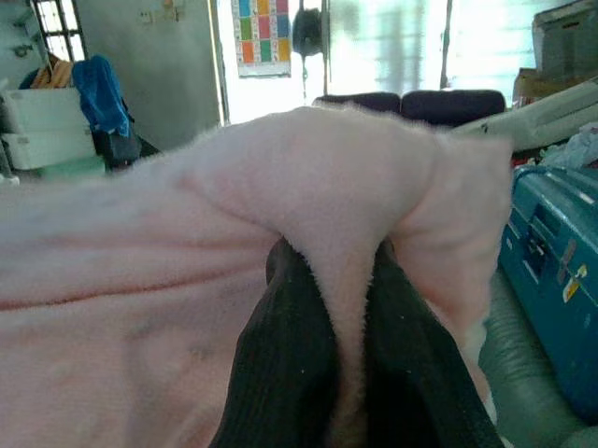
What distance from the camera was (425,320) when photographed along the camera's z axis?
0.06 meters

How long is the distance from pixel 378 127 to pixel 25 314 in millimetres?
111

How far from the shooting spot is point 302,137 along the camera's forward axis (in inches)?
3.62

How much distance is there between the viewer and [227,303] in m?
0.10

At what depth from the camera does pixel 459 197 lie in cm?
11.2

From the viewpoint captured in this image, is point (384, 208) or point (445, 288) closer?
point (384, 208)

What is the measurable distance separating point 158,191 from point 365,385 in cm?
9.2

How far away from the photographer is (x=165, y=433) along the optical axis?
0.09 m

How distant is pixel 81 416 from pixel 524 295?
2.856ft

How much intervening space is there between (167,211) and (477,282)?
9.9 cm

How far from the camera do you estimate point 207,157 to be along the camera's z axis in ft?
0.38

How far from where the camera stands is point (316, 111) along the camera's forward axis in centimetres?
9.8

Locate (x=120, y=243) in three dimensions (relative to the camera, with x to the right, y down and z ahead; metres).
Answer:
(-0.056, 0.007, 0.117)

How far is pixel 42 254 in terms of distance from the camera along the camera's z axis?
12.2 cm

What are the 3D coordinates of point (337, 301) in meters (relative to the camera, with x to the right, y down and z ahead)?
(0.006, 0.014, 0.065)

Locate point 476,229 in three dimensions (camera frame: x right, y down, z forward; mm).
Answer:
(54, 3, 117)

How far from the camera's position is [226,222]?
106mm

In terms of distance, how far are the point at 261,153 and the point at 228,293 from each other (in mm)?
40

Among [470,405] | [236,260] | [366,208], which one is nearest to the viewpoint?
[470,405]

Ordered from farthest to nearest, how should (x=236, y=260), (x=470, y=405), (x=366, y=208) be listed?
(x=236, y=260) > (x=366, y=208) > (x=470, y=405)

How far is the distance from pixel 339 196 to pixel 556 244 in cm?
74.0

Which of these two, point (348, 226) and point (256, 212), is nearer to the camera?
point (348, 226)
